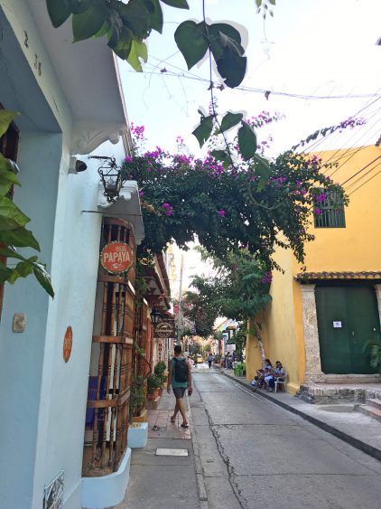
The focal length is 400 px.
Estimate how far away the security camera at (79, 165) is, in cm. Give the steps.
Edges: (68, 167), (87, 167)
Physical size ≈ 15.3 cm
Size in the image = 87 − 68 = 19 px
Distance = focal length × physical size ÷ size in the image = 400 × 15.3 ÷ 19 = 322.1 cm
